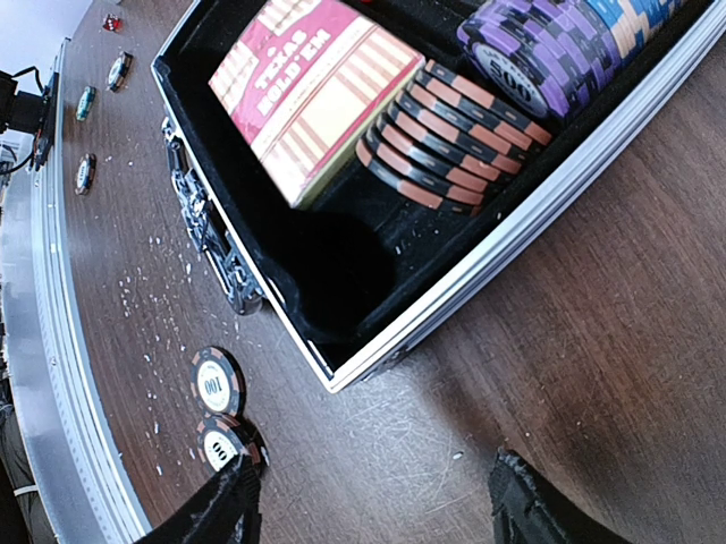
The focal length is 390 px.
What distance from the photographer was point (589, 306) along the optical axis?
101 mm

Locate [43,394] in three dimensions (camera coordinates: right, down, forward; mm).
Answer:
(-428, 165, 361)

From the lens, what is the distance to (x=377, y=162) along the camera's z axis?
89 millimetres

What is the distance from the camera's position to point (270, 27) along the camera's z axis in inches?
5.39

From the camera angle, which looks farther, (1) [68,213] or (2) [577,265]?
(1) [68,213]

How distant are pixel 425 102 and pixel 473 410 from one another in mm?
94

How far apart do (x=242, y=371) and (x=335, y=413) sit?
0.054m

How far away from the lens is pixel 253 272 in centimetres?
11.8

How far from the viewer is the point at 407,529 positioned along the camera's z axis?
0.125 m

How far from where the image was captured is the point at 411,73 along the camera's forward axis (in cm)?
10.5

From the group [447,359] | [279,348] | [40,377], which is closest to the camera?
[447,359]

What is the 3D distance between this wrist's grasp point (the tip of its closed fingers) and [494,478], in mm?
33

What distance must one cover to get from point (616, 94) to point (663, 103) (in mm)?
29

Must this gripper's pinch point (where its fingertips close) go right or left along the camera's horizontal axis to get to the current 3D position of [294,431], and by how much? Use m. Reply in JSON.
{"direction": "left", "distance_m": 0.033}

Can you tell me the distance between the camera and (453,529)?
11.6cm

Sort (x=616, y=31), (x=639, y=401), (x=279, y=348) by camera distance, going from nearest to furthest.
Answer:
(x=616, y=31) < (x=639, y=401) < (x=279, y=348)

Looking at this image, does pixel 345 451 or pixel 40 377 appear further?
pixel 40 377

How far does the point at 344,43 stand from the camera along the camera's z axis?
11.7cm

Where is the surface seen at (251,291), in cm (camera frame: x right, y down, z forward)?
(-4.0, 0.8, 12.8)

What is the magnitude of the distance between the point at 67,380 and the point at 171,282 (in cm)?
24.9

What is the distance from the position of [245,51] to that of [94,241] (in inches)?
9.03

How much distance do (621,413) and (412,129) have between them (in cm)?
10.1

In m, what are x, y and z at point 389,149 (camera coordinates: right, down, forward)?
(0.005, -0.028, 0.088)

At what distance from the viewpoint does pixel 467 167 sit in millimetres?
84

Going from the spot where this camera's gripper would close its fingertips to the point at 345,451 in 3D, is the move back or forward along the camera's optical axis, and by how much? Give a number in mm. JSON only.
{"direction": "forward", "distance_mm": 48}

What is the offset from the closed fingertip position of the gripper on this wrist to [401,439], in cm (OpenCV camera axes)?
(1.0, 0.6, 3.6)

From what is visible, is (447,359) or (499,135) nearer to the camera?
(499,135)
